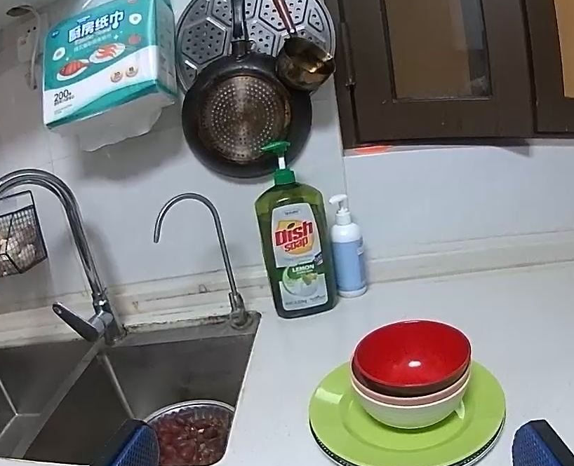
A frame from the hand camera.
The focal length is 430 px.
1. Do you have the steel sink in sight? True or false?
true
